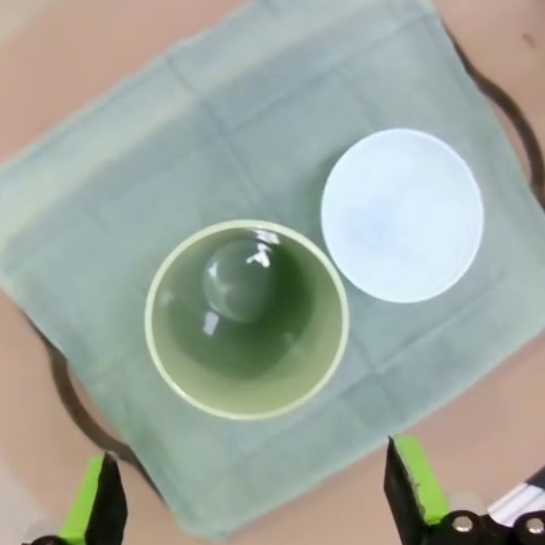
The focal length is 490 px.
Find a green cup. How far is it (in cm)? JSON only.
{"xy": [246, 302], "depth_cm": 33.7}
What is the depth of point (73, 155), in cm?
35.5
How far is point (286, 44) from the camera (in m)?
0.323
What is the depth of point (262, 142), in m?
0.343
